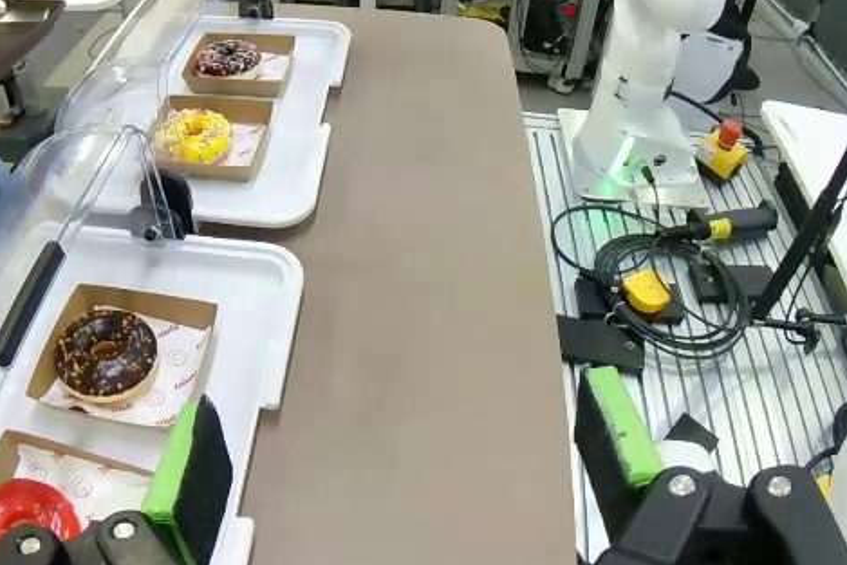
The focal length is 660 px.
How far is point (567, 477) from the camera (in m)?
0.493
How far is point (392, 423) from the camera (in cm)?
53.2
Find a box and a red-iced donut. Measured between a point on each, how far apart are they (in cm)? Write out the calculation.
Box: at (280, 46), depth ≈ 95.7 cm
Red-iced donut: at (224, 58), depth ≈ 88.4 cm
Difference in the image plane ≈ 7.9 cm
Depth difference = 95.7 − 88.4 = 7.3 cm
Total distance = √(difference in the image plane² + depth difference²) = √(7.9² + 7.3²) = 10.8 cm
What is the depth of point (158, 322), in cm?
58.7
